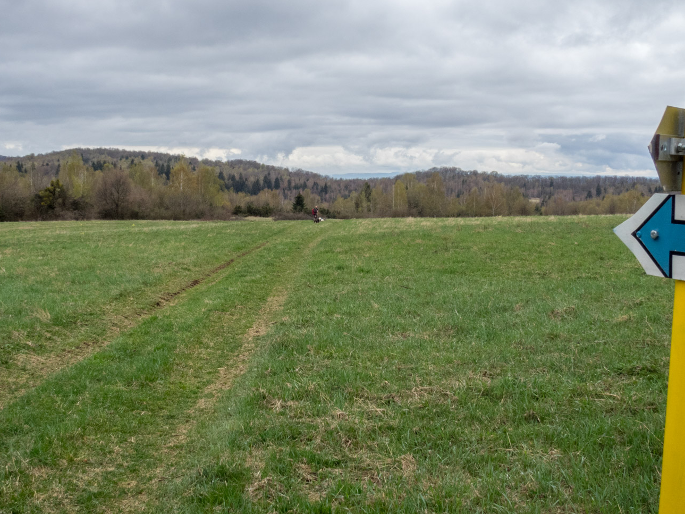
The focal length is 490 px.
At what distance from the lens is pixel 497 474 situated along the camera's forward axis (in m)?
5.50

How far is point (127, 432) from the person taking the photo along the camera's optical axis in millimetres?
7486

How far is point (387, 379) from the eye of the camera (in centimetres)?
865

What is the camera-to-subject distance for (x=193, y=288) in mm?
18813

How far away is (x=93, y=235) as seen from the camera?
35253 mm

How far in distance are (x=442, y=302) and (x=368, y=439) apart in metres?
8.81

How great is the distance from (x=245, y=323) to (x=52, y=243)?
21706 mm

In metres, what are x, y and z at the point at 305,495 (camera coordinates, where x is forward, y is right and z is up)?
(5.35, -0.40, -2.51)

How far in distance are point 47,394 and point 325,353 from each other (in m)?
5.26

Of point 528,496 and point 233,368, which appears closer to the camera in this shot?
point 528,496

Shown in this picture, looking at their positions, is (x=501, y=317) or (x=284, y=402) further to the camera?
(x=501, y=317)

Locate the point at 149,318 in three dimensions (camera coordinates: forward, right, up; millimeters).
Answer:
(14349, -5703, -1792)

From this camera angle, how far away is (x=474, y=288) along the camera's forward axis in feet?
55.4

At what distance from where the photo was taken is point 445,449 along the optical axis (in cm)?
626

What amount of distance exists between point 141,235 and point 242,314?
24620 millimetres

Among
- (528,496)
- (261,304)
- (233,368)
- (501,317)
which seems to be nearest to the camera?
(528,496)

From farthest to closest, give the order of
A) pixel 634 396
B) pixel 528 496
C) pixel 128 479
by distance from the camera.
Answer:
1. pixel 634 396
2. pixel 128 479
3. pixel 528 496

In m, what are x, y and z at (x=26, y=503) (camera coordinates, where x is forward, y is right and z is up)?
(5.59, -3.60, -2.81)

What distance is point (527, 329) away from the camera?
11.5 m

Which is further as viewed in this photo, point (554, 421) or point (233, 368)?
point (233, 368)

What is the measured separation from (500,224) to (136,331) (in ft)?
99.4

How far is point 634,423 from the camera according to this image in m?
6.49

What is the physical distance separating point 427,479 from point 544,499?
1.15 m
